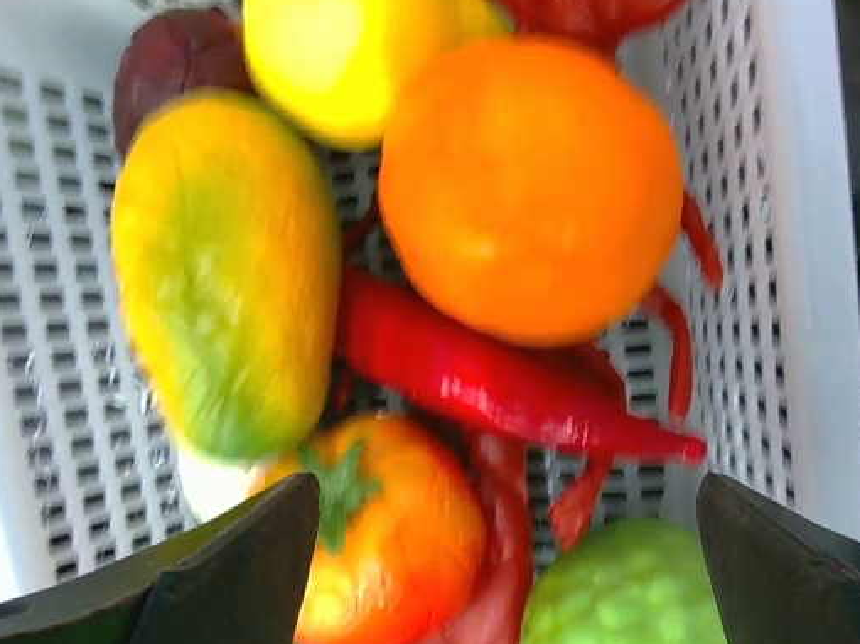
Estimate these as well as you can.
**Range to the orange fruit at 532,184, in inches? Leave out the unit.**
6.1

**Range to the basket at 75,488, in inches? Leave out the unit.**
8.9

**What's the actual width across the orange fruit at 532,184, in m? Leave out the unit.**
0.080

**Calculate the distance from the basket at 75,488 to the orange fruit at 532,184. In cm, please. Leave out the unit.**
18.9

